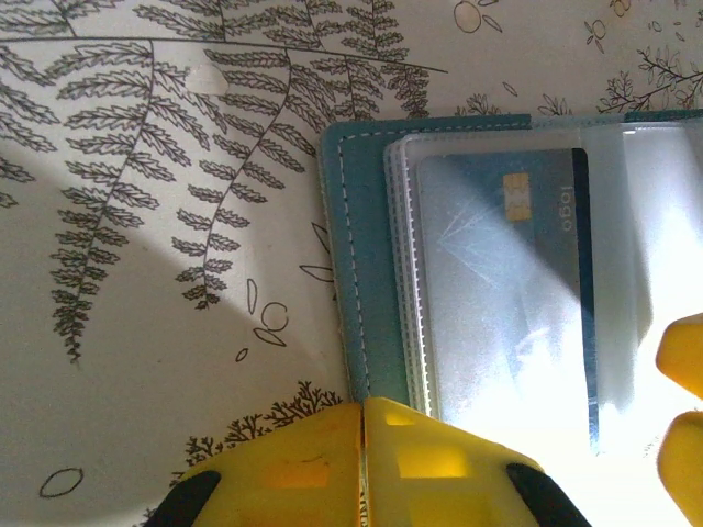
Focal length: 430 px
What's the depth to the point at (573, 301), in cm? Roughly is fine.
~11 centimetres
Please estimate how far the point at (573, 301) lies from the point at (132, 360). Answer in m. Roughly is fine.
~0.10 metres
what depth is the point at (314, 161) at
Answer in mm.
~90 millimetres
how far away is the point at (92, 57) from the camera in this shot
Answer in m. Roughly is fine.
~0.07 metres
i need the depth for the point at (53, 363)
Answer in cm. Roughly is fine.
~7 centimetres
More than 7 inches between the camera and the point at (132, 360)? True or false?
False
